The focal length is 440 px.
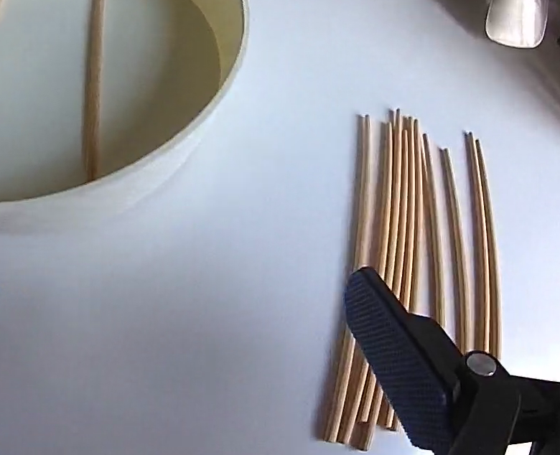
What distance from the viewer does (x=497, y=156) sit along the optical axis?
14.55 inches

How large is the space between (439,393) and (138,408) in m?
0.20

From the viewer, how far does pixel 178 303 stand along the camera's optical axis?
25.8 centimetres

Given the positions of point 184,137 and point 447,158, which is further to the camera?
point 447,158

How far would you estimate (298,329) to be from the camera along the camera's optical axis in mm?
271

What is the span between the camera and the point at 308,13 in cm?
37.8

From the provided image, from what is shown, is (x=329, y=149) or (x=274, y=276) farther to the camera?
(x=329, y=149)

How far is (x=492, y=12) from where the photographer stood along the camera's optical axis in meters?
0.40

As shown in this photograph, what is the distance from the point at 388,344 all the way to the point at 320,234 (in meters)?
0.20

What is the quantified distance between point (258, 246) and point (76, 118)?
0.14 metres

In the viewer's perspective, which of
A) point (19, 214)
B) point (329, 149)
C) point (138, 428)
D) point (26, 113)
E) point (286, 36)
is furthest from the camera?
point (286, 36)

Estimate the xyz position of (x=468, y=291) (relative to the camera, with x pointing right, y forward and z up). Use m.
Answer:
(0.142, 0.307, -0.052)

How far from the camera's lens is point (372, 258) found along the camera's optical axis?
0.30 m

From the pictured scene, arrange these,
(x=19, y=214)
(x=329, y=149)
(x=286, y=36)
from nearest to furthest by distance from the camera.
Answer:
1. (x=19, y=214)
2. (x=329, y=149)
3. (x=286, y=36)

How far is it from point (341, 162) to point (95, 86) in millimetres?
184

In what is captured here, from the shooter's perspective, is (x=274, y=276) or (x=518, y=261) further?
(x=518, y=261)

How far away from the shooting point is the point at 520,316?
1.035 ft

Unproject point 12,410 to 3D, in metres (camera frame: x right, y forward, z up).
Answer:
(-0.144, 0.207, -0.115)

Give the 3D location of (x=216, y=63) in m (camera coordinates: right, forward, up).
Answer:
(-0.043, 0.299, 0.117)

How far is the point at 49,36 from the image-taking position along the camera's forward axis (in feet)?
0.90

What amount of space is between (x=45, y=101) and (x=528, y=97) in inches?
18.42

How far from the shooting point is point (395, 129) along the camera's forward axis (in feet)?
1.13
